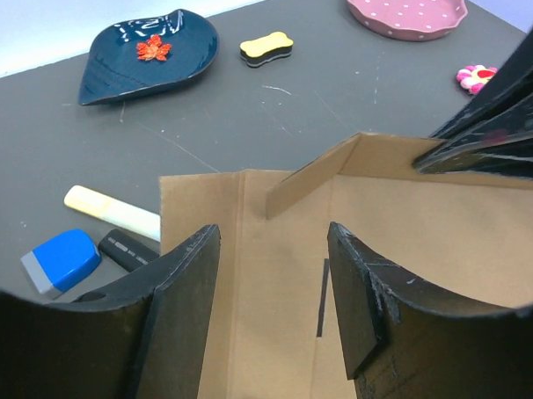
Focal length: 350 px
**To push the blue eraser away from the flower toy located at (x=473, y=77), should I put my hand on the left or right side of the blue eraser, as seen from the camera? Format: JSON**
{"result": "right"}

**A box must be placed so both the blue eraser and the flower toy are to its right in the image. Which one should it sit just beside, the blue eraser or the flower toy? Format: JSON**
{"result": "the blue eraser"}

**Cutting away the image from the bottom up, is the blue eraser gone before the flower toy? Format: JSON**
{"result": "yes"}

